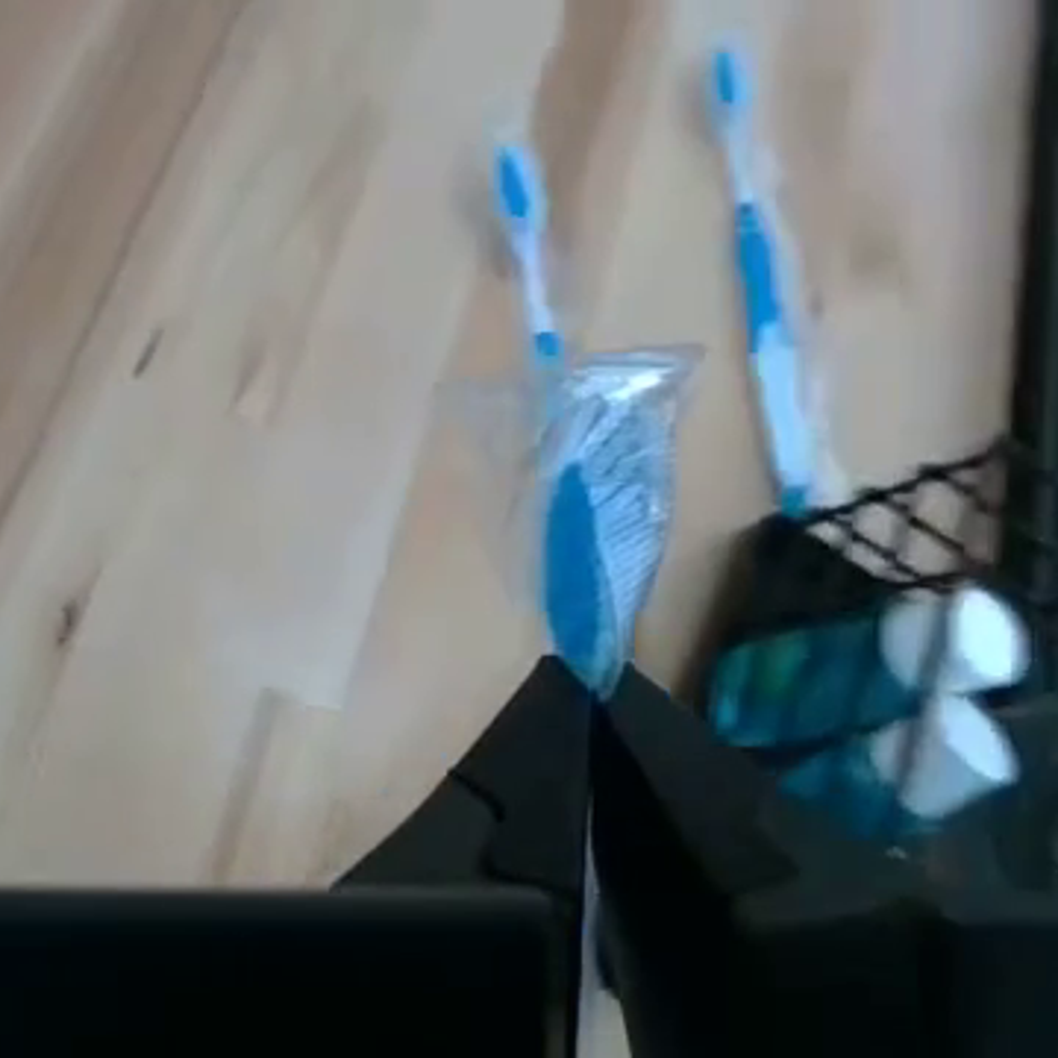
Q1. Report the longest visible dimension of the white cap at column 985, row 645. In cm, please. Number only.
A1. 3.1

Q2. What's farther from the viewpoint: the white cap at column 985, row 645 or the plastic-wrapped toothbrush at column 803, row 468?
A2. plastic-wrapped toothbrush

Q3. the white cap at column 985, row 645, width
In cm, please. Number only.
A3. 2.2

